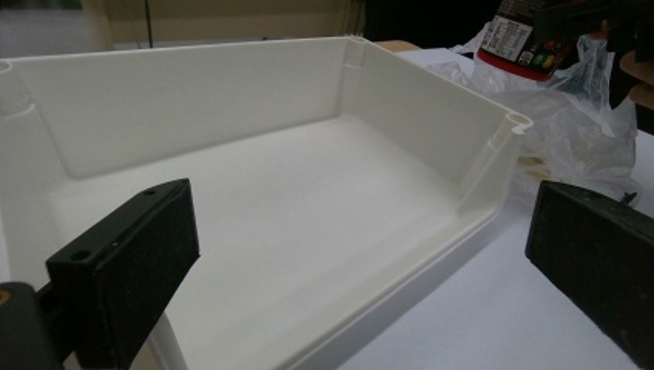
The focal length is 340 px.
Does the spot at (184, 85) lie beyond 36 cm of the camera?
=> no
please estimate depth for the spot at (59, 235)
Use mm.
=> 190 mm
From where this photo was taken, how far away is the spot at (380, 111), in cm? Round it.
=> 34 cm
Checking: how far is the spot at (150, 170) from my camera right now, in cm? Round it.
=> 25 cm
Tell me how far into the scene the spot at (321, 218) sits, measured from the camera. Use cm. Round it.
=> 25 cm
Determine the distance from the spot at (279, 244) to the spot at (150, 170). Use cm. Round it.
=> 12 cm
